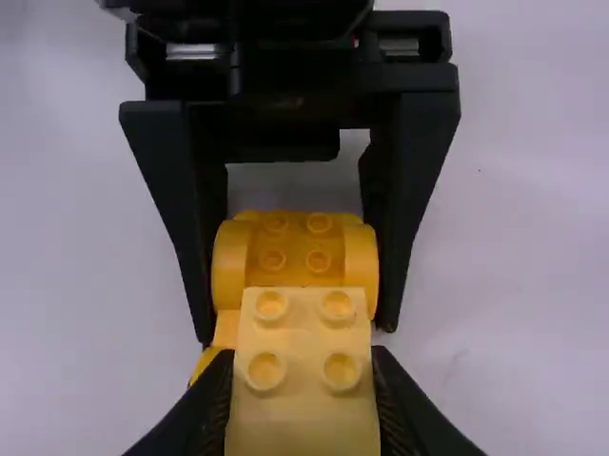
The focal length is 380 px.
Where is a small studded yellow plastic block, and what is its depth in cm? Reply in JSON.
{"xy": [303, 399], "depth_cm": 8.0}
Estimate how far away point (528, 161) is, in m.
0.193
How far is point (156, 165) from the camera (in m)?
0.109
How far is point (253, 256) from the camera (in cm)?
12.8
